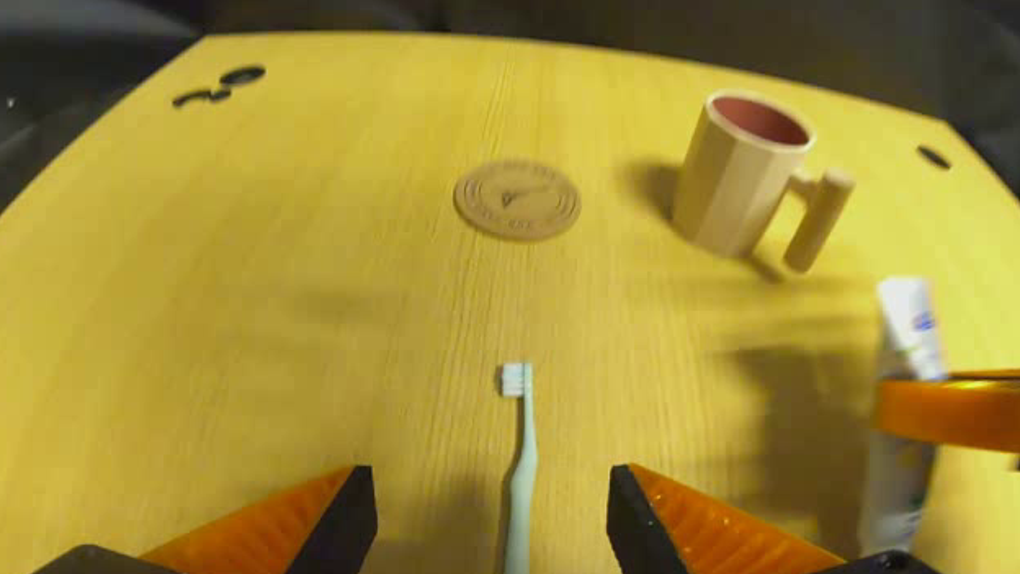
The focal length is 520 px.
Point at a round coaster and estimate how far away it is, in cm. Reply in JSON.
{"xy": [515, 200], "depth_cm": 37.7}
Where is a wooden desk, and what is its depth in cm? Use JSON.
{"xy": [244, 296], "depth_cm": 29.2}
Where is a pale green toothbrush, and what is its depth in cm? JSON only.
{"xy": [515, 517], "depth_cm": 21.0}
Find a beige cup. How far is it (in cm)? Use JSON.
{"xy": [739, 170], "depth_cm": 30.0}
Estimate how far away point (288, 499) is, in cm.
11.3
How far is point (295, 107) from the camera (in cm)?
45.8
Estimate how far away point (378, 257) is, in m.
0.327
